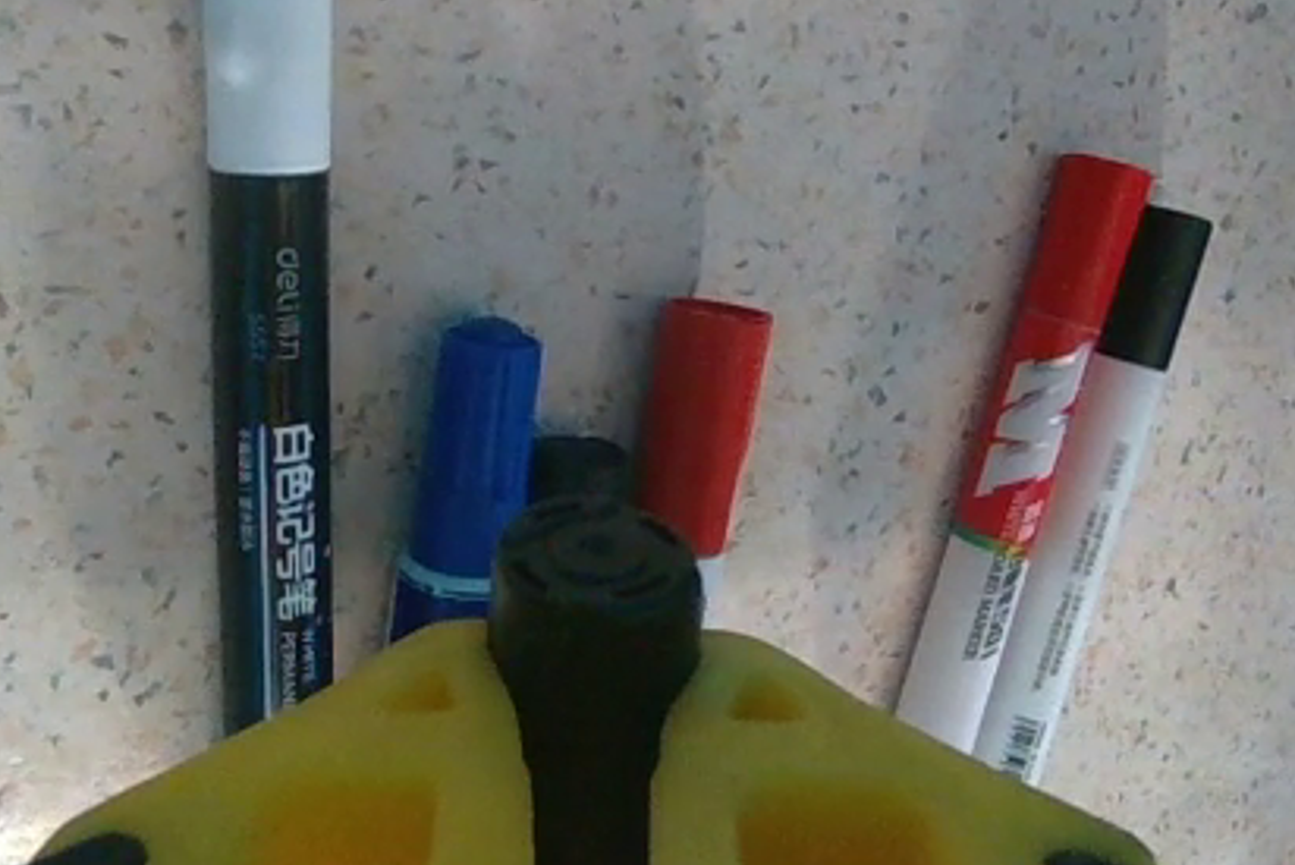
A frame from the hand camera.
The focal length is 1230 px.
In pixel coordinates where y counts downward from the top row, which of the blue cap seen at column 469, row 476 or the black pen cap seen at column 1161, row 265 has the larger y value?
the blue cap
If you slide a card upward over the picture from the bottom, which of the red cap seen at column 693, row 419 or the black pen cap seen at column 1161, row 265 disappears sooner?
the red cap
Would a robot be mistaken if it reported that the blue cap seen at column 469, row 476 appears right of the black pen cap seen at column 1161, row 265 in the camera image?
yes
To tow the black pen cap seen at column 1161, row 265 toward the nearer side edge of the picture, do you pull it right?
yes
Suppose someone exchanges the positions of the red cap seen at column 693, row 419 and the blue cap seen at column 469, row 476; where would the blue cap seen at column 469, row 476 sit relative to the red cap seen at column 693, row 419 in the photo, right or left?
right
